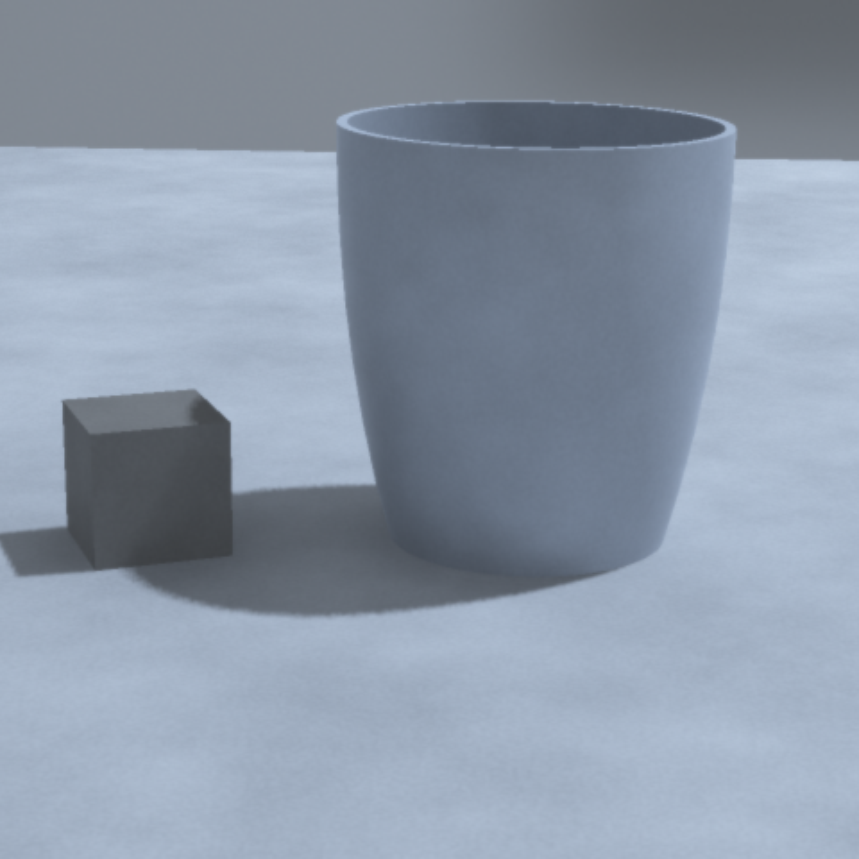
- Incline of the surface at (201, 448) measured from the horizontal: 90°
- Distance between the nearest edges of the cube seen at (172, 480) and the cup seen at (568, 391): 2.4 cm
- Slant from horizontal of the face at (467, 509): 78°
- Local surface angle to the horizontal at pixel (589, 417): 81°
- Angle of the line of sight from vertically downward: 75°
